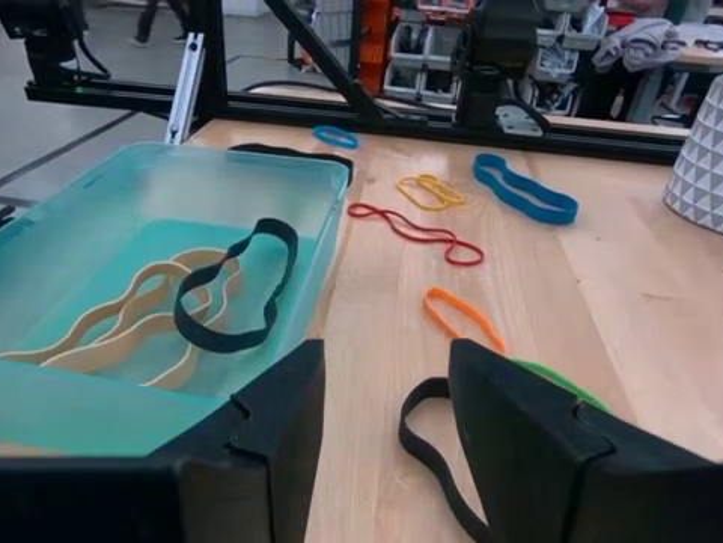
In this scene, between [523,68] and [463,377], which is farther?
[523,68]

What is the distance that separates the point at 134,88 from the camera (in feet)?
2.267

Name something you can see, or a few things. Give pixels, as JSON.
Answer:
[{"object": "black band", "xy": [427, 454]}]

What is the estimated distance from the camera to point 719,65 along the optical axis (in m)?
1.918

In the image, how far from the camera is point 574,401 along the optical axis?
0.076 m

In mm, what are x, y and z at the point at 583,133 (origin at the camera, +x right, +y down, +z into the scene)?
(296, -184, 667)

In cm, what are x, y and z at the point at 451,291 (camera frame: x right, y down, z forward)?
(6.7, 1.5, 37.1)

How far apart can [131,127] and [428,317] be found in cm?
309.2

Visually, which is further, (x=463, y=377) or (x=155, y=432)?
(x=155, y=432)

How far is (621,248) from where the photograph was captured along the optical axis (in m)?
0.447

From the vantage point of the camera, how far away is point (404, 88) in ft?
7.295

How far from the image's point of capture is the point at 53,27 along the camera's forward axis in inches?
24.80

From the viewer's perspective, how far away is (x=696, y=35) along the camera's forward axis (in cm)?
213.9

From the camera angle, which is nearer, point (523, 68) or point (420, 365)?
point (420, 365)

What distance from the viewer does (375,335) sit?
1.057 feet

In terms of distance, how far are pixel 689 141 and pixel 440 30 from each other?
5.918 feet

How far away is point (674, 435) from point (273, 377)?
276 mm

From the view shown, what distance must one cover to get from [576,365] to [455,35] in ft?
6.811
